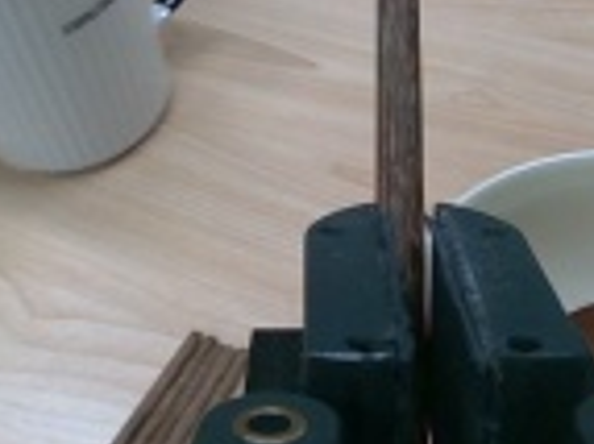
> Please verify whether the lens is less than 900 mm from the point at (164, 217).
Yes.
> what depth is the point at (172, 234) at
Measured from the camera, the point at (172, 234) is 352 mm away.
> Is the point at (118, 412) nearer to the camera than the point at (533, 89), or the other way round?
Of the point at (533, 89) and the point at (118, 412), the camera is closer to the point at (118, 412).
> Estimate how far from the lens the point at (193, 255) is.
The point at (193, 255) sits 344 mm from the camera.
> How far back from the lens is the point at (35, 76)?
The point at (35, 76) has a depth from the camera of 334 mm.
> Can you tell how far the point at (39, 18) is from the camera?
From the viewpoint of this photo, the point at (39, 18) is 317 mm away.
